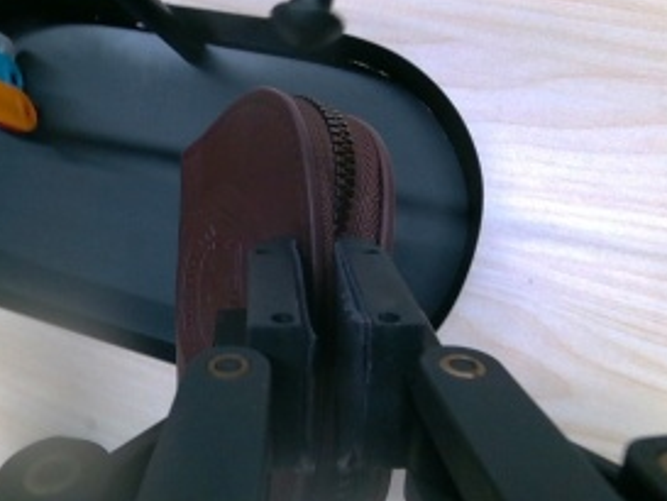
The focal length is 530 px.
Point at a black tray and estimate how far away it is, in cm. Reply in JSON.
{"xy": [35, 218], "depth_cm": 27.8}
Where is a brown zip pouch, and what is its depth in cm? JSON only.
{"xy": [313, 182], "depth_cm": 11.8}
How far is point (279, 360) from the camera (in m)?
0.078
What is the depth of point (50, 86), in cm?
27.9
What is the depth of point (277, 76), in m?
0.251
